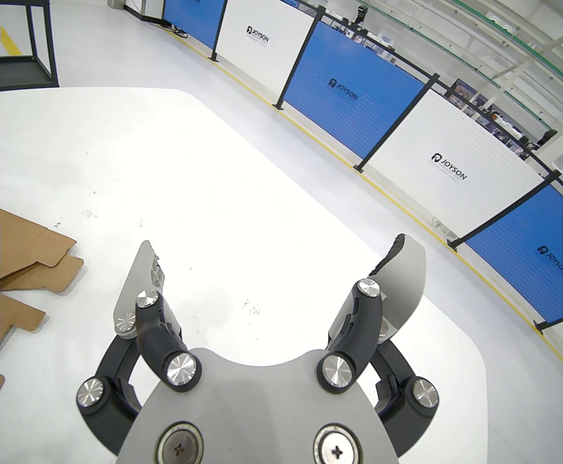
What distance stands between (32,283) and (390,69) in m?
2.937

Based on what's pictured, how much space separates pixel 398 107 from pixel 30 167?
2.845 meters

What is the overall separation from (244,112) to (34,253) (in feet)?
8.436

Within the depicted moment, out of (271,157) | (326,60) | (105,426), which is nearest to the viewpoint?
(105,426)

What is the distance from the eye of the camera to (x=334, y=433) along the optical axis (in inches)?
1.95

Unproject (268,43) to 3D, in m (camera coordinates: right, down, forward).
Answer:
(0.057, -2.514, 2.678)

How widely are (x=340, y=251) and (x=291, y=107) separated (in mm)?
3115

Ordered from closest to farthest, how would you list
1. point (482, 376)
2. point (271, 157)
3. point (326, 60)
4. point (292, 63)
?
point (482, 376) → point (271, 157) → point (326, 60) → point (292, 63)

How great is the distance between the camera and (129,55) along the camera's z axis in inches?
86.70

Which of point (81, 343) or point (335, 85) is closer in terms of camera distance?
point (81, 343)

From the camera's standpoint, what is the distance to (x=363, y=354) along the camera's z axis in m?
0.063

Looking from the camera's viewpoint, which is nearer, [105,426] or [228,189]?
[105,426]

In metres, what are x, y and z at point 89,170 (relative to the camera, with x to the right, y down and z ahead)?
(-0.260, -0.091, 0.312)

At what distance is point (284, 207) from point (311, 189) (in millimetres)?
1578

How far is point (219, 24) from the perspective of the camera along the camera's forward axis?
2.935 meters

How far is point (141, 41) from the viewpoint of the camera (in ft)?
8.441

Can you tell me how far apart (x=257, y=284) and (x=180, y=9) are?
4836 millimetres

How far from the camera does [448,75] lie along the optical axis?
3.391m

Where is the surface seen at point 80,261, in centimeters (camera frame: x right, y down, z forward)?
(-19.9, 3.2, 22.8)

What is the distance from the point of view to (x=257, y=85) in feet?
10.142

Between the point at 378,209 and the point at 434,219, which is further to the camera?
the point at 434,219

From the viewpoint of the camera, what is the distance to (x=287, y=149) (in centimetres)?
220.7

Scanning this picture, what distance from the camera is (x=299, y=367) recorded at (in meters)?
0.062
